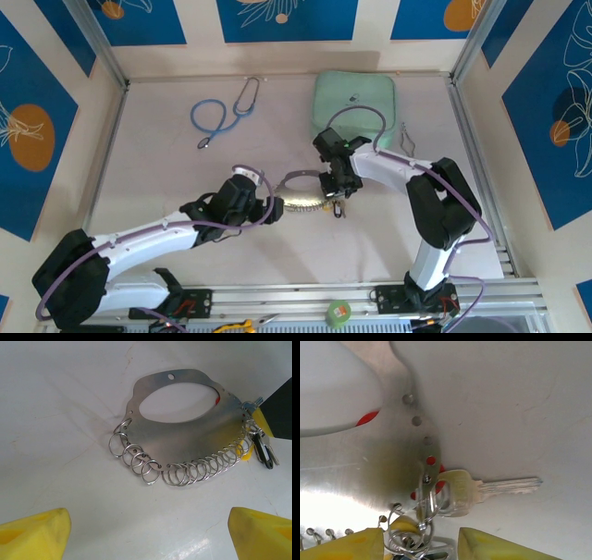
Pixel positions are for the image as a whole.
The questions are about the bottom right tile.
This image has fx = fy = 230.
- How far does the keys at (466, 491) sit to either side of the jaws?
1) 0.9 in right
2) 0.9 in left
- 1
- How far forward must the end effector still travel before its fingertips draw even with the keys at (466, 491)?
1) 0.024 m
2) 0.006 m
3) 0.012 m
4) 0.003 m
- 1
